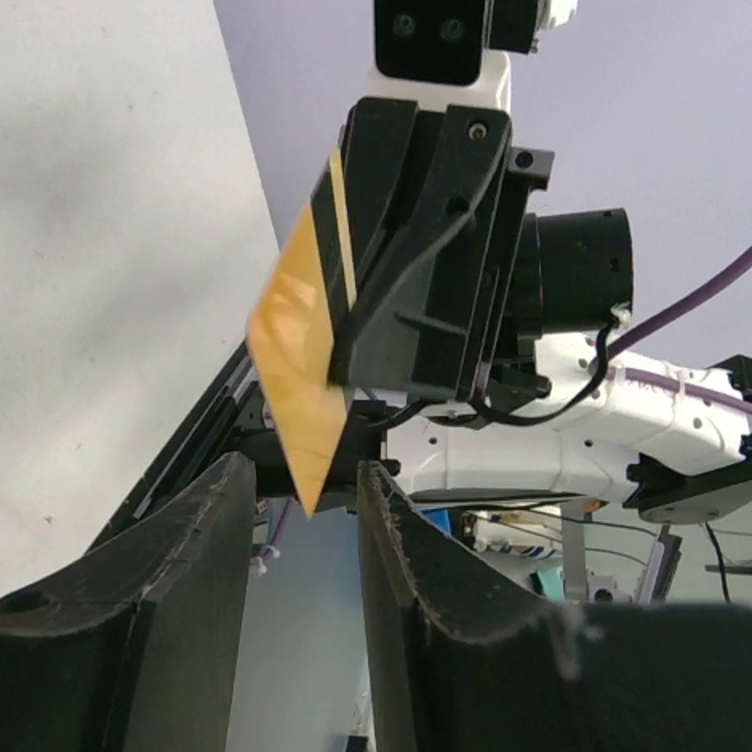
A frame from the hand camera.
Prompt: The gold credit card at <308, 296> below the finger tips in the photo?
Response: no

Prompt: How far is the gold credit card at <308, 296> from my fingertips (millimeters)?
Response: 54 mm

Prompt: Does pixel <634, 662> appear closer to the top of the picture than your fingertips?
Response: no

